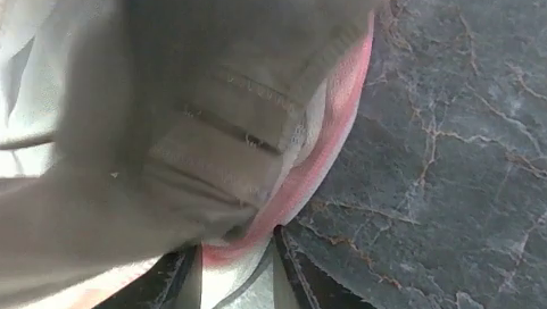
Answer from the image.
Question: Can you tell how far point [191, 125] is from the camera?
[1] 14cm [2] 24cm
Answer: 1

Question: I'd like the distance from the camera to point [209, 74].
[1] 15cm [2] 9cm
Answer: 1

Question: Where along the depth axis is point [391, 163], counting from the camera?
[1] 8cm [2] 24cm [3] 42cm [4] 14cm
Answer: 4

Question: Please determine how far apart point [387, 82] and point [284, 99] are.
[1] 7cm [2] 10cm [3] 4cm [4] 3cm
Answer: 4

